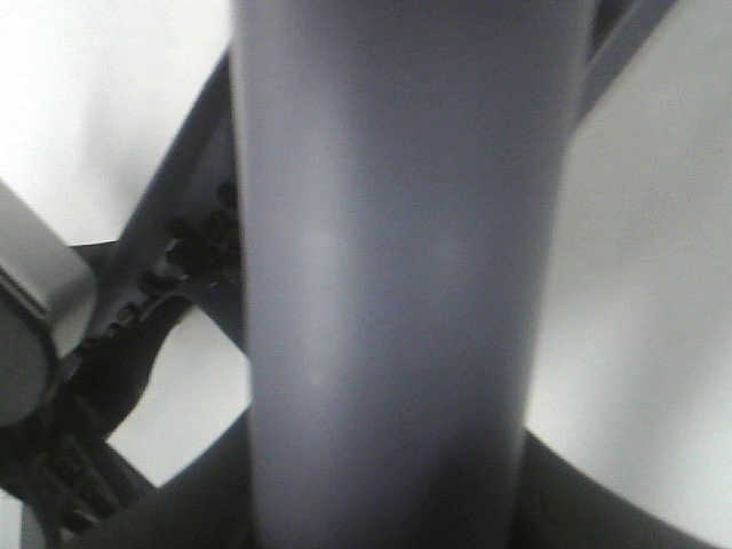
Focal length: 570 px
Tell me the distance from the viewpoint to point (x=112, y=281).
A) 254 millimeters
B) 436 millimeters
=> A)
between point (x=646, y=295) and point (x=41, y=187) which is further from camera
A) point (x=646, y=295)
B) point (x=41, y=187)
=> B)
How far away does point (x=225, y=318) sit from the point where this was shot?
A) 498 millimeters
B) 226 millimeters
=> B)
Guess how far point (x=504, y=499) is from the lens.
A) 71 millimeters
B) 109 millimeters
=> A)
